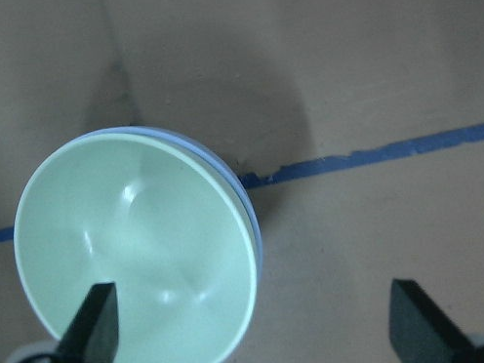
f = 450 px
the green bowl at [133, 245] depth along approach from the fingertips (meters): 0.129
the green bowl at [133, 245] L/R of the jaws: left
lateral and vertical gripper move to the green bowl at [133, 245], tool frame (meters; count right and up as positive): [-0.067, -0.028]
